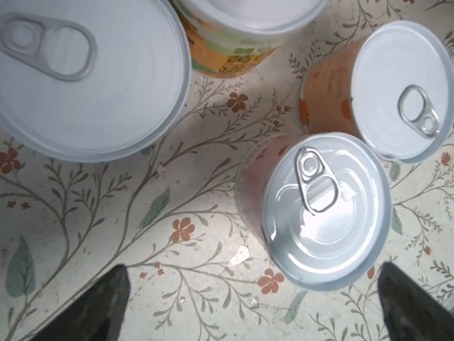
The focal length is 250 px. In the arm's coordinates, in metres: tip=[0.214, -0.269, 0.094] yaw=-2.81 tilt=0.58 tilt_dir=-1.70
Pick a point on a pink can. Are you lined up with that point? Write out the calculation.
Pink can: pixel (326, 211)
Going straight down, the gripper lands at: (216, 219)
Offset right in the picture ≈ 0.047 m
Offset up in the picture ≈ 0.017 m
Picture right, in the arm's axes = (cos(yaw), sin(yaw)) = (cos(-2.81), sin(-2.81)) = (-0.946, -0.326)
Picture up, in the arm's axes = (-sin(yaw), cos(yaw)) = (0.326, -0.946)
Move = offset right × picture right + offset up × picture up = 0.047 × (-0.946, -0.326) + 0.017 × (0.326, -0.946) = (-0.039, -0.031) m
Target = tip + move = (0.214, -0.269) + (-0.039, -0.031) = (0.175, -0.300) m
Length of the move = √((-0.039)² + (-0.031)²) = 0.050 m
Lined up (within 0.02 m)? 0.050 ≥ 0.02, so no
